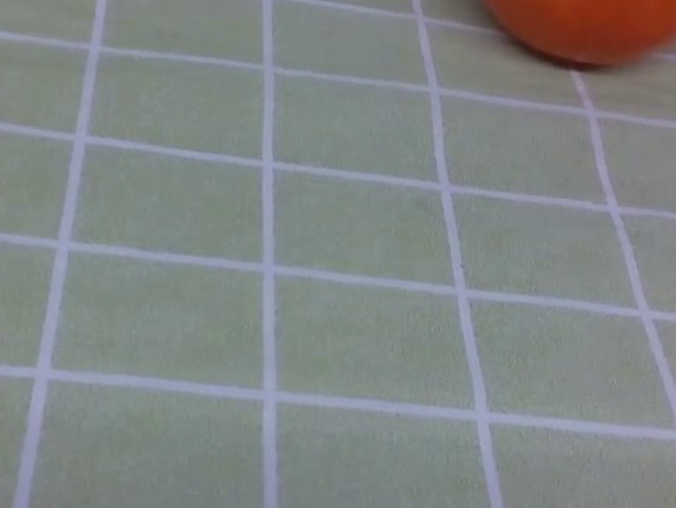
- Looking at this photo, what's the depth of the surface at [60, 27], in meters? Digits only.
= 0.326
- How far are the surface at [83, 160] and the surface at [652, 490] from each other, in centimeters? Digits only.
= 14.9
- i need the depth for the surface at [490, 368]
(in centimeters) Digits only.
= 26.9
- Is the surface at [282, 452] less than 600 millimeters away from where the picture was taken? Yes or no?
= yes
